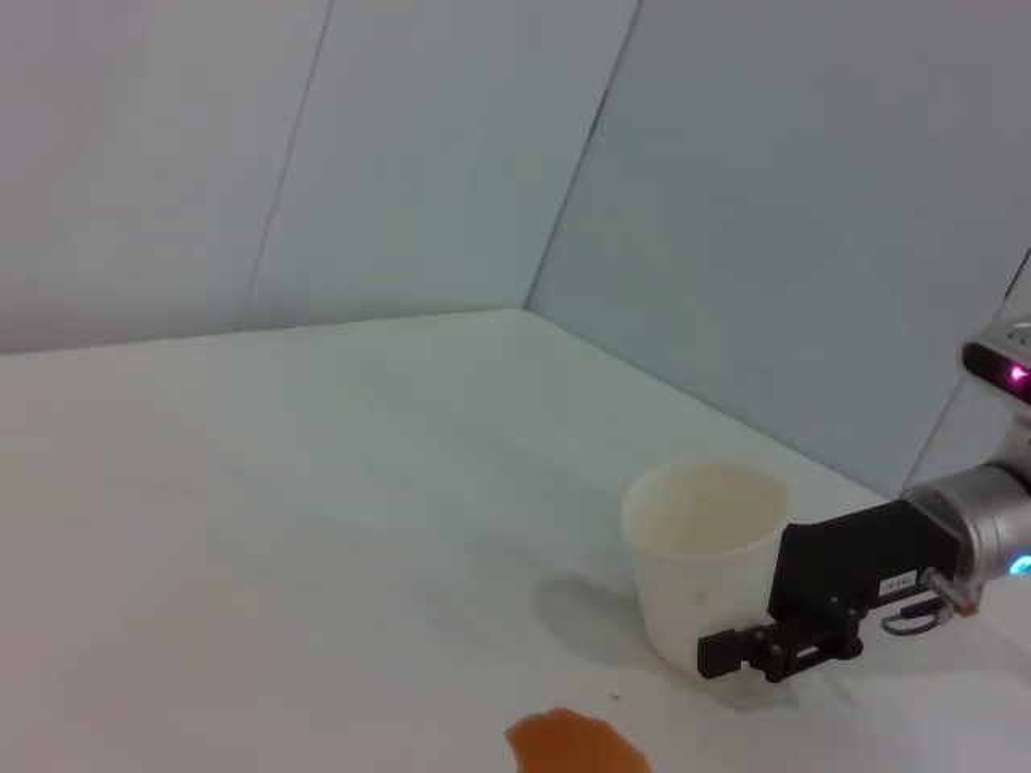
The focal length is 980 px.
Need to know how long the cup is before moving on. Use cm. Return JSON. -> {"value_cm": 9.8}
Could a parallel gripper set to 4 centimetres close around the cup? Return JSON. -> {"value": false}
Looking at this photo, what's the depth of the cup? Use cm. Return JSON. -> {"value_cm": 47.3}
